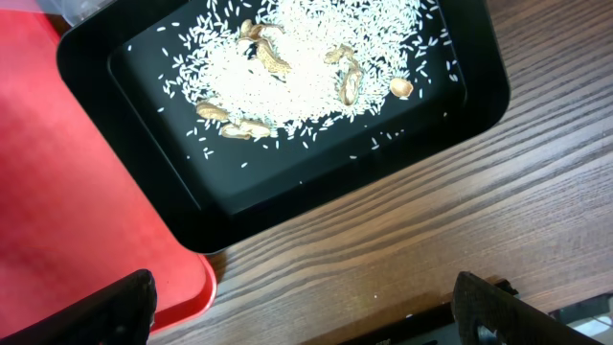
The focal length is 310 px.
Prompt: The black tray seen at (x=402, y=144) — how far ahead of the fingertips along the approach axis? Reply in plain English.
Response: I'd say 169 millimeters.

Prompt: Relative to the hand, does the black tray seen at (x=402, y=144) fall on the left or right? Reply in plain English.
Response: From what I can see, right.

